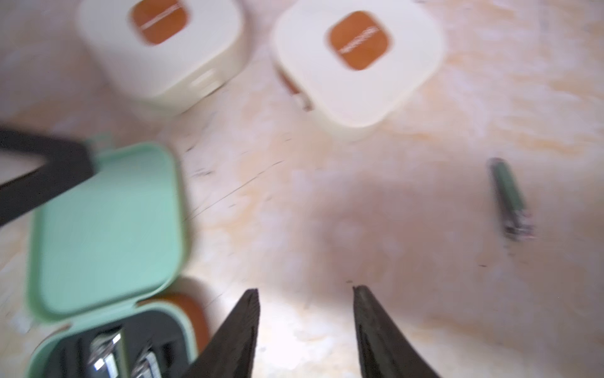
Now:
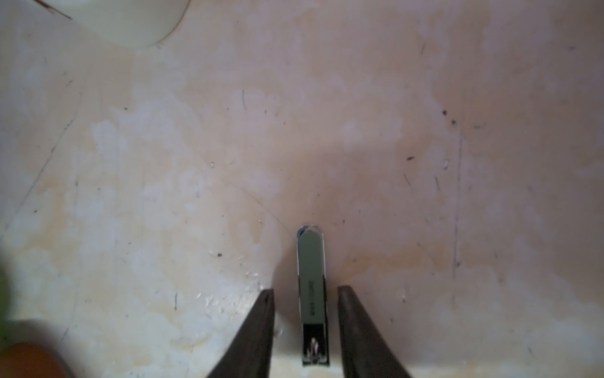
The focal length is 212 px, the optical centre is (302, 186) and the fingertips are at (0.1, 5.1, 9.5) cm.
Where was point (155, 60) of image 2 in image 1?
[346, 150]
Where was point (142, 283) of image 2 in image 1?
[288, 282]
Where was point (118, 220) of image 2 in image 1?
[288, 233]
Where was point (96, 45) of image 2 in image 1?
[313, 127]
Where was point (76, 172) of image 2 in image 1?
[271, 192]
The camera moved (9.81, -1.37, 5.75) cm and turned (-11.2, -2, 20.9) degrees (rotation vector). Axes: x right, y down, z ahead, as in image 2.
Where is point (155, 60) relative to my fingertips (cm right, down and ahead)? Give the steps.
Match in image 1: (346, 150)
Lens distortion: small
Corrected for the turn = (346, 150) rotated by (11.2, 2, -20.9) degrees = (332, 90)
Shift in x = 332 - 155 = 177 px
Pixels from centre = 332 - 302 = 30 px
Depth = (focal length * move right - pixels from centre * move ahead) / shift = (212 * 9.81 - 30 * 5.75) / 177 = (2079.72 - 172.5) / 177 = 1907.22 / 177 = 10.8 cm
Right of the camera ≈ -7.5 cm
Down from the camera ≈ -6.0 cm
From the fingertips = (right, down, depth) - fingertips = (-7.5, -6.0, 10.8) - (0.1, 5.1, 9.5) = (-7.6, -11.1, 1.3) cm
If I closed now, would that point be between the fingertips? no
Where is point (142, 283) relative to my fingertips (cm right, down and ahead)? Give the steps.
Match in image 1: (288, 282)
Lens distortion: small
Corrected for the turn = (288, 282) rotated by (11.2, 2, -20.9) degrees = (322, 234)
Shift in x = 322 - 142 = 180 px
Pixels from centre = 322 - 302 = 20 px
Depth = (focal length * move right - pixels from centre * move ahead) / shift = (212 * 9.81 - 20 * 5.75) / 180 = (2079.72 - 115) / 180 = 1964.72 / 180 = 10.9 cm
Right of the camera ≈ -8.2 cm
Down from the camera ≈ 4.7 cm
From the fingertips = (right, down, depth) - fingertips = (-8.2, 4.7, 10.9) - (0.1, 5.1, 9.5) = (-8.3, -0.4, 1.4) cm
If I closed now, would that point be between the fingertips? no
